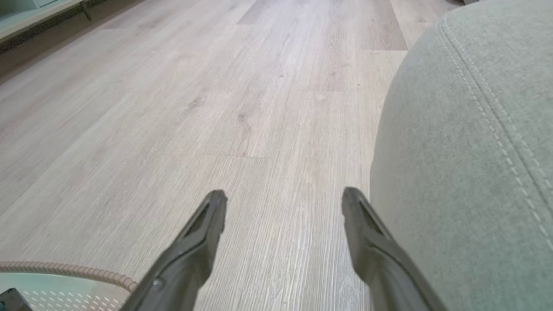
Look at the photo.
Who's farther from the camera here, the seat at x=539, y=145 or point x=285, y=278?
point x=285, y=278
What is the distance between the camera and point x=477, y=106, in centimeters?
roughly 16.2 centimeters
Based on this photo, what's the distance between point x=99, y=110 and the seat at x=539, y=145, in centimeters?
roughly 99.5 centimeters
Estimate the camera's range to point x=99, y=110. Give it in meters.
roughly 0.869 meters
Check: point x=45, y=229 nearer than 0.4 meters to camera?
no
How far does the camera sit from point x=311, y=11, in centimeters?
roughly 138.7 centimeters
